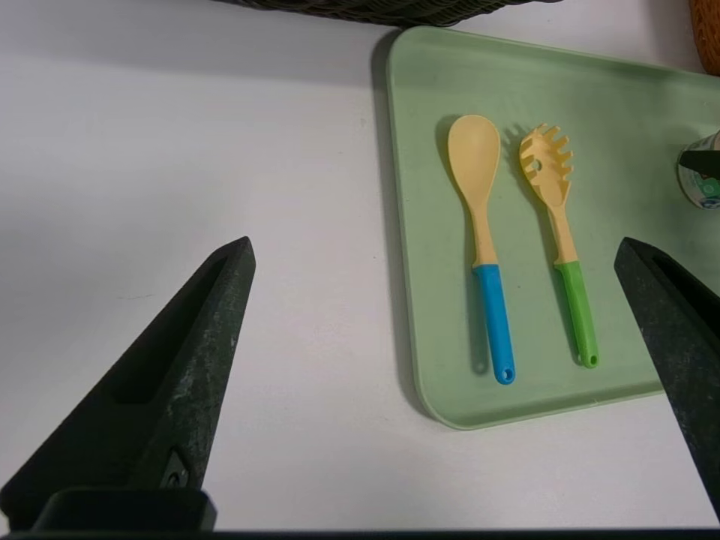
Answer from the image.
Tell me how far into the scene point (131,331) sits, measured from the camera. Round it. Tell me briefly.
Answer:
About 26 centimetres.
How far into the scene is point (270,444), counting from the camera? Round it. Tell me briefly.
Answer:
27 centimetres or so.
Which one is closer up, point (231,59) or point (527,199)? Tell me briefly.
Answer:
Point (231,59), it seems.
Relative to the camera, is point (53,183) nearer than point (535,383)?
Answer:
yes
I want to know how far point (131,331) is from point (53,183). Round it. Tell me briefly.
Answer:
Around 9 centimetres, point to point.
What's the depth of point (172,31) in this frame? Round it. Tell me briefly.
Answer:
Approximately 29 centimetres.
